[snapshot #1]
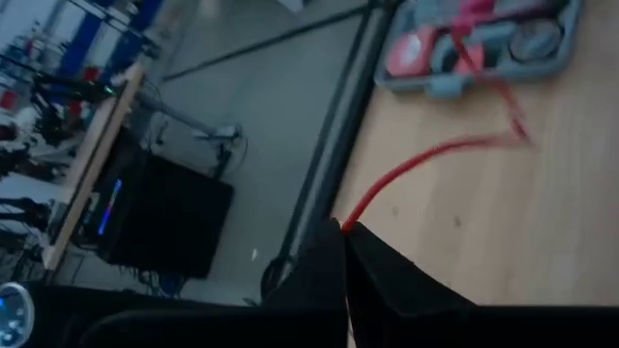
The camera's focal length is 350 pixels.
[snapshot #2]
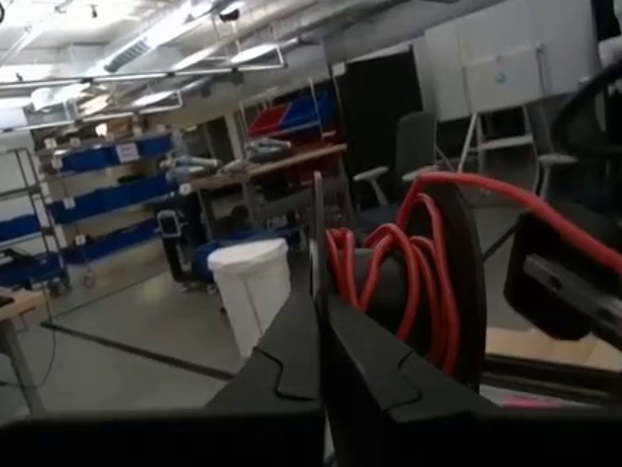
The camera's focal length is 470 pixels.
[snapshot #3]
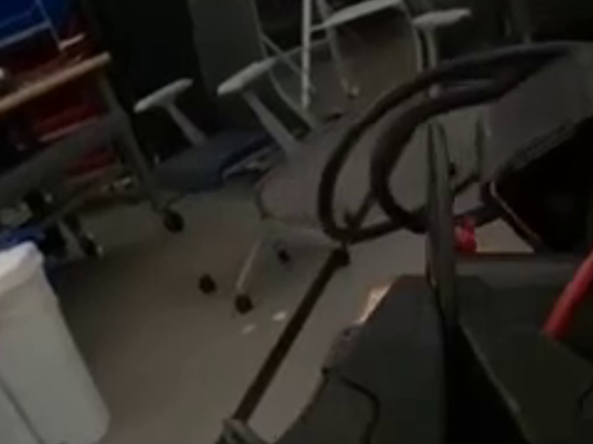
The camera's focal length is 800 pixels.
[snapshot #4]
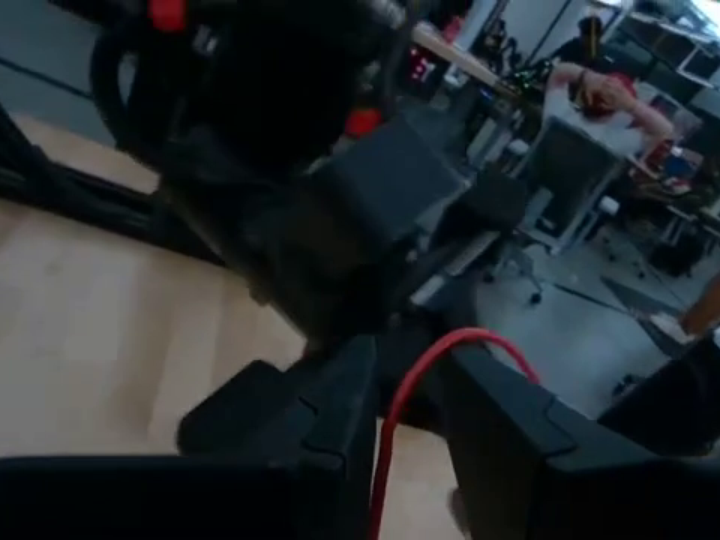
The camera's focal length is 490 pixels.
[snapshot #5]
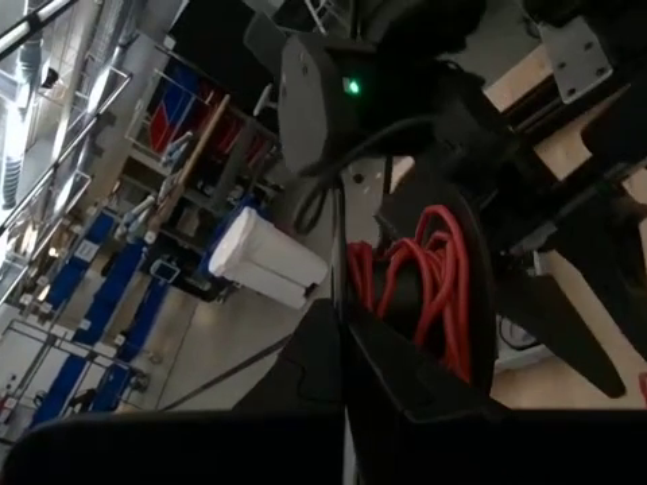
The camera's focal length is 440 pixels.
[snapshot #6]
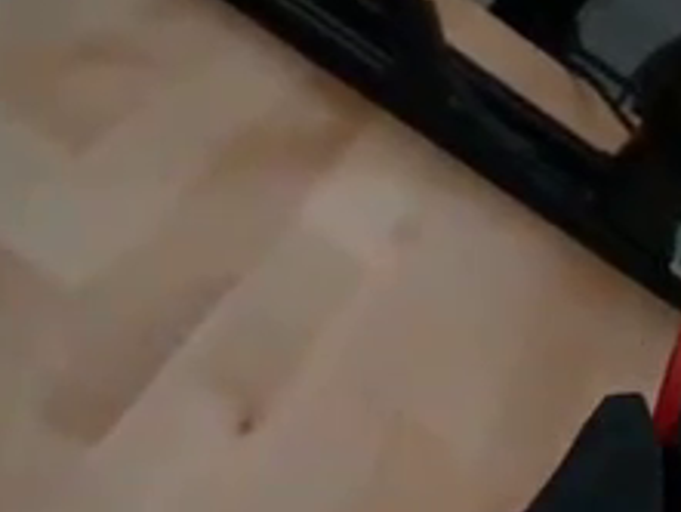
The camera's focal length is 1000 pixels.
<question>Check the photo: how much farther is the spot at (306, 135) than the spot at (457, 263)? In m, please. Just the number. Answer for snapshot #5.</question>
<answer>0.11</answer>
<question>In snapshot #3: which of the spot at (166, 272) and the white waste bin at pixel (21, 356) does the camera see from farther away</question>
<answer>spot at (166, 272)</answer>
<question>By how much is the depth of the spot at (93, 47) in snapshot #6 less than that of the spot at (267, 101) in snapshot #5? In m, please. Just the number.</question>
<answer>2.68</answer>
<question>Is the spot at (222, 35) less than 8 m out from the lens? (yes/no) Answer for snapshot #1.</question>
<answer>Yes.</answer>
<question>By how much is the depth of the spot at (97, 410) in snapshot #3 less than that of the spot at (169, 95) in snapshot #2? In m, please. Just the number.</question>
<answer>3.22</answer>
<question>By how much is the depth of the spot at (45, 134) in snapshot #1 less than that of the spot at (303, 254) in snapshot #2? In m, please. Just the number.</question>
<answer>1.40</answer>
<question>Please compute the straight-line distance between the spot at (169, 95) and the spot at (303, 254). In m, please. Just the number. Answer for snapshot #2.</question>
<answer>3.18</answer>
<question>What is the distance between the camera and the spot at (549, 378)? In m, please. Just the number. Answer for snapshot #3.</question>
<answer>0.07</answer>
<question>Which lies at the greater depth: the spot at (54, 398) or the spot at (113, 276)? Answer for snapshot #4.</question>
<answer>spot at (113, 276)</answer>
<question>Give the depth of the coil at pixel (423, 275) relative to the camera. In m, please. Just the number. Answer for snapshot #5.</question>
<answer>0.13</answer>
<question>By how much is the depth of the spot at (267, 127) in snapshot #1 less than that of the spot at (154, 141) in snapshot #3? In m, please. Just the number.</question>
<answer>1.42</answer>
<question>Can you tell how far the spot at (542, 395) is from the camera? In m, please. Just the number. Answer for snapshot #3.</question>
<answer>0.07</answer>
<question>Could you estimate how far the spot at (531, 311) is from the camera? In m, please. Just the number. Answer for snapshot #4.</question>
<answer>2.98</answer>
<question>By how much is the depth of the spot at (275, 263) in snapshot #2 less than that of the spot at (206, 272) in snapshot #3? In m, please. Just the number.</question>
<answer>1.01</answer>
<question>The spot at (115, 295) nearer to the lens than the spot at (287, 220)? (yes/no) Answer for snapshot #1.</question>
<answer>Yes.</answer>
